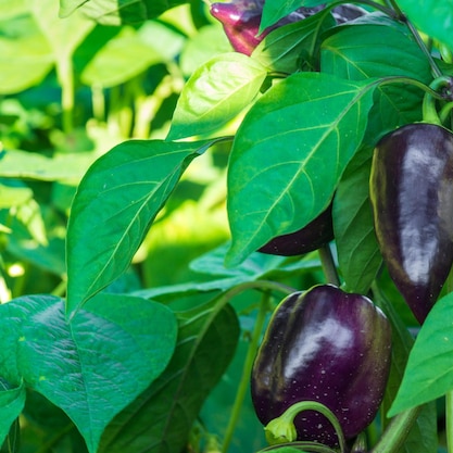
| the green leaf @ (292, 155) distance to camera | 69cm |
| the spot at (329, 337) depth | 74cm |
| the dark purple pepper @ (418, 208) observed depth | 70cm |
